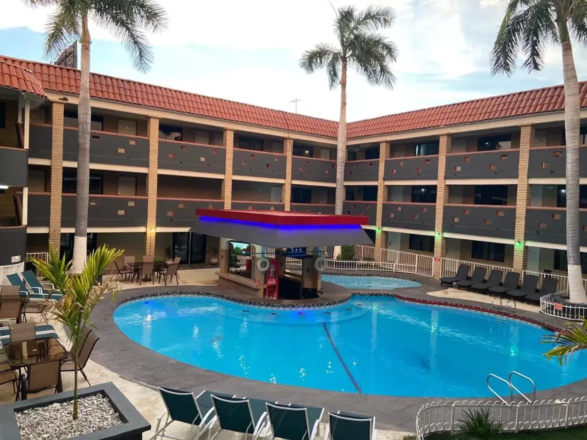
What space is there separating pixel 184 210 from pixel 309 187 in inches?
482

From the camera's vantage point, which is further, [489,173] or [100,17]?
[489,173]

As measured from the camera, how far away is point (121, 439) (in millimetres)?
5992

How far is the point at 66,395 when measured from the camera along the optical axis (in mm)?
6934

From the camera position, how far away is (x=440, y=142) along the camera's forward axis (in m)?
27.1

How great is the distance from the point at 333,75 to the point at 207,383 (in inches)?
964

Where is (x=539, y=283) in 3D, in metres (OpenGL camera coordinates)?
(13.03, -3.36, -22.66)

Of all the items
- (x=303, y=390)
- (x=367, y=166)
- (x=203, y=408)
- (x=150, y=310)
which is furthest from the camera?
(x=367, y=166)

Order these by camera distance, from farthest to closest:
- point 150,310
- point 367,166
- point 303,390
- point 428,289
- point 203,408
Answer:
point 367,166, point 428,289, point 150,310, point 303,390, point 203,408

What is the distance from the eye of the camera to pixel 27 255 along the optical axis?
2095cm

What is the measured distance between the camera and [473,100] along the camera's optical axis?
25859 mm

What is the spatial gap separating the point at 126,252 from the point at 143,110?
8695 mm

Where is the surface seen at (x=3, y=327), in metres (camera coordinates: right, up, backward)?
(-8.17, -3.02, -12.06)

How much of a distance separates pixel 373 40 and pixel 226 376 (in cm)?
2444

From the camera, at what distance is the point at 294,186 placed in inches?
1341

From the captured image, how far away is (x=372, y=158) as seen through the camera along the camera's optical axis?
35.0 metres

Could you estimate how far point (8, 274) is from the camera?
1594 centimetres

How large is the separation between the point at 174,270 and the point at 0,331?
446 inches

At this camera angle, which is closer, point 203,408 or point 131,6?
point 203,408

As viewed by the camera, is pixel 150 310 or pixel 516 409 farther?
pixel 150 310

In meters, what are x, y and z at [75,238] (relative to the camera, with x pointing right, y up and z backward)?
(-10.42, -0.87, -20.44)

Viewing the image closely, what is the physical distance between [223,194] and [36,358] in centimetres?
2041

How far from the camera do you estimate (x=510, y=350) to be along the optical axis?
15.3m
